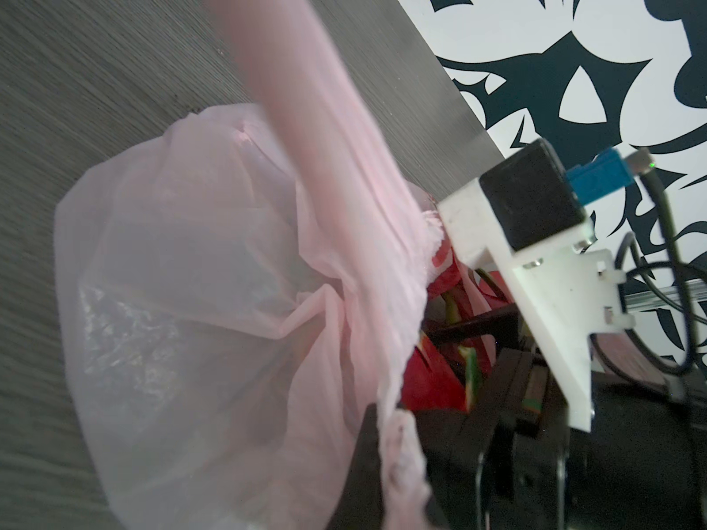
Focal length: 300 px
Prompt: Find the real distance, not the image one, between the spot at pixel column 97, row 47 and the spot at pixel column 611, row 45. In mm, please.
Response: Approximately 654 mm.

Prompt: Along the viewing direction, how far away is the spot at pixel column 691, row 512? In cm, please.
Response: Approximately 7.7 cm.

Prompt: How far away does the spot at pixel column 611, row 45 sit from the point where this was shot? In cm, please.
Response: Approximately 43.3 cm.

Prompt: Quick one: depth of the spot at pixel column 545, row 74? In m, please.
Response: Approximately 0.489 m.

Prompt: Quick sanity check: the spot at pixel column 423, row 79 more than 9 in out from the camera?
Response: Yes.

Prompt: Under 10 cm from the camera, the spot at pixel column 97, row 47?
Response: No.

